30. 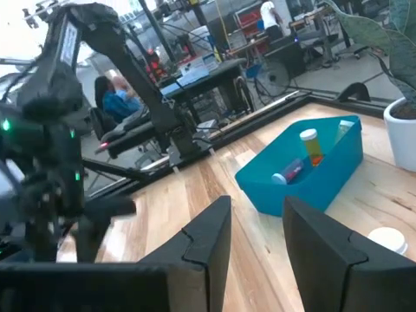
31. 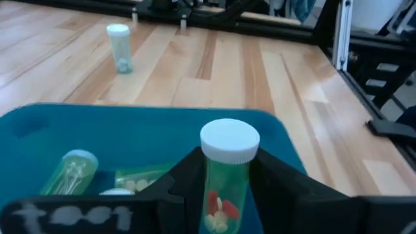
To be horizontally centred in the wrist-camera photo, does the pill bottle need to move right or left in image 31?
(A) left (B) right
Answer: B
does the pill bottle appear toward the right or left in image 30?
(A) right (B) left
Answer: A
